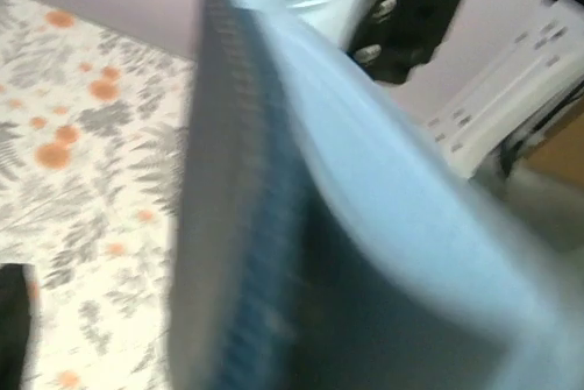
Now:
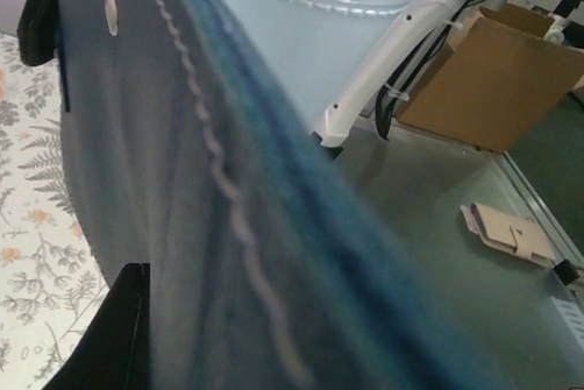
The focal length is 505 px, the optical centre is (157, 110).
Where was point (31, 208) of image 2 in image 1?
[138, 208]
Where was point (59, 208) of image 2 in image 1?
[164, 211]
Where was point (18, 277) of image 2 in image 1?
[122, 272]
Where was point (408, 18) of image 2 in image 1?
[561, 62]
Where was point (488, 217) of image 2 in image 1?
out of view
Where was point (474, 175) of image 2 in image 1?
out of view
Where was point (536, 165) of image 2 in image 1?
out of view
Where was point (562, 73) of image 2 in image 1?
out of view
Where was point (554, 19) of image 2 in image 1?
out of view
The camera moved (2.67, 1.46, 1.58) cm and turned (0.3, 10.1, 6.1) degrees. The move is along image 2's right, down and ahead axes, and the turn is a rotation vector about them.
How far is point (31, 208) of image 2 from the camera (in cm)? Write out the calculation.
Match in image 1: (138, 208)
Lens distortion: small
With the camera's turn undone = (138, 208) rotated by (-0.3, -10.1, -6.1) degrees = (58, 219)
Disparity in x = 58 - 31 = 27 px
Pixels from centre = 58 - 157 = -99 px
Depth = (focal length * move right - pixels from centre * move ahead) / disparity = (505 * 2.67 - (-99) * 1.58) / 27 = (1348.35 - (-156.42)) / 27 = 1504.77 / 27 = 55.7 cm
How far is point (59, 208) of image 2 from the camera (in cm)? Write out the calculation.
Match in image 1: (164, 211)
Lens distortion: small
With the camera's turn undone = (164, 211) rotated by (-0.3, -10.1, -6.1) degrees = (85, 218)
Disparity in x = 85 - 59 = 26 px
Pixels from centre = 85 - 157 = -72 px
Depth = (focal length * move right - pixels from centre * move ahead) / disparity = (505 * 2.67 - (-72) * 1.58) / 26 = (1348.35 - (-113.76)) / 26 = 1462.11 / 26 = 56.2 cm
